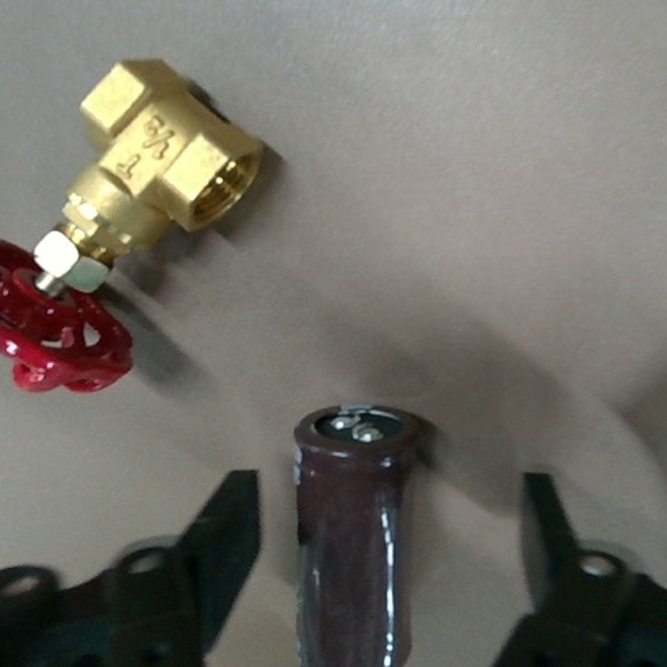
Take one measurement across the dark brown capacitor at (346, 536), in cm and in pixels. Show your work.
Real span ≈ 2.5 cm
Endpoints: (300, 536), (407, 536)
Span in pixels = 407 − 300 = 107 px
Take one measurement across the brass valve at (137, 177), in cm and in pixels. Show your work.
Real span ≈ 5.7 cm
Endpoints: (42, 291), (201, 101)
Span in pixels = √((201 − 42)² + (291 − 101)²) = 248 px
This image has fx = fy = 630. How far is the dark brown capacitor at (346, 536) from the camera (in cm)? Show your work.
Distance from the camera = focal length × real span ÷ span in pixels = 630 × 2.5 ÷ 107 = 14.7 cm
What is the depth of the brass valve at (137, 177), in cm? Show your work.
Distance from the camera = focal length × real span ÷ span in pixels = 630 × 5.7 ÷ 248 = 14.5 cm
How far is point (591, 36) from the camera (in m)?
0.142
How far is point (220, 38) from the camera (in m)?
0.156
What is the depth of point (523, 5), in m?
0.143
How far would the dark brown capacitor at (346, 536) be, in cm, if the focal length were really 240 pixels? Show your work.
Distance from the camera = focal length × real span ÷ span in pixels = 240 × 2.5 ÷ 107 = 5.6 cm
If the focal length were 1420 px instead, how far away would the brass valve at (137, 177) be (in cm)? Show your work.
Distance from the camera = focal length × real span ÷ span in pixels = 1420 × 5.7 ÷ 248 = 32.6 cm
